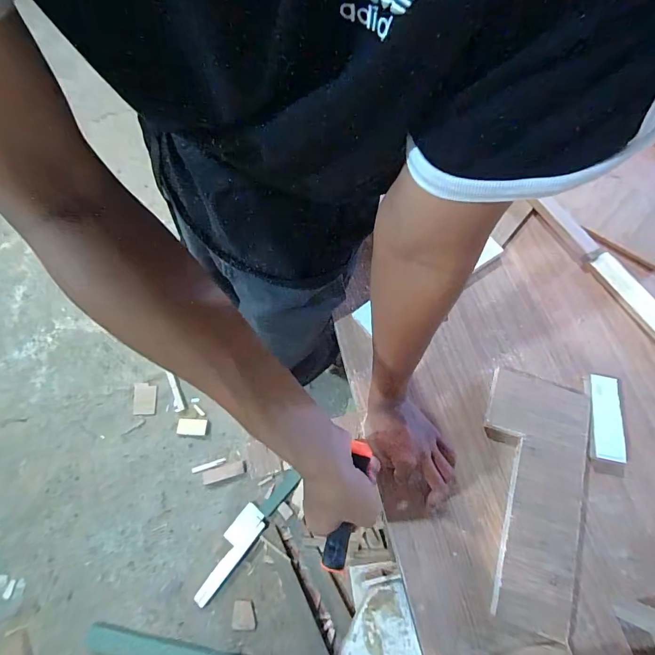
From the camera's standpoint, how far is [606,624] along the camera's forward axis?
0.42 meters

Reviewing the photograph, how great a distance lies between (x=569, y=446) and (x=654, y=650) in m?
0.22

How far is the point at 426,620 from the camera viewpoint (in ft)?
1.41

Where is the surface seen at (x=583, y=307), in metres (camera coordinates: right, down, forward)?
(0.394, -0.032, 0.576)

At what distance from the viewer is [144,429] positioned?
4.059 feet

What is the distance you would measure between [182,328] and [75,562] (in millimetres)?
1226

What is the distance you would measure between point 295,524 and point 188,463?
1.264 ft

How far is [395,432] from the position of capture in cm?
45.7

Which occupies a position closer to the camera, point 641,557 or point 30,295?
point 641,557

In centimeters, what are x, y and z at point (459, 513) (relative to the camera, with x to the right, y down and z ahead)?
(16.4, 23.1, 46.5)

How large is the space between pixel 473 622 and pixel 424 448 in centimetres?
20.0

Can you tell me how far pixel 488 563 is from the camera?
448 mm

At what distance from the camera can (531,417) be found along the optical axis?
50.2 centimetres

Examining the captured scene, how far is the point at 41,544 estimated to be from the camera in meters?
1.09

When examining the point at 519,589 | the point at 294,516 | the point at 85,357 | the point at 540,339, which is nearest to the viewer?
the point at 519,589

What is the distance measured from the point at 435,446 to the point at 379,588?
0.591ft

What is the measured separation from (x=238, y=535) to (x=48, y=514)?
59.0cm

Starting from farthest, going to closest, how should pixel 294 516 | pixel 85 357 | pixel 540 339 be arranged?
pixel 85 357 → pixel 294 516 → pixel 540 339

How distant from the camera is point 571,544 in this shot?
1.448 feet

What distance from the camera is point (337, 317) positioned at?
1.886ft

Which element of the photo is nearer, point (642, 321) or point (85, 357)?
point (642, 321)

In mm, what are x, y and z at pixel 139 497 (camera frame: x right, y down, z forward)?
(-577, 522, 1151)

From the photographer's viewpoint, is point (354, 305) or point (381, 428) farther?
point (354, 305)
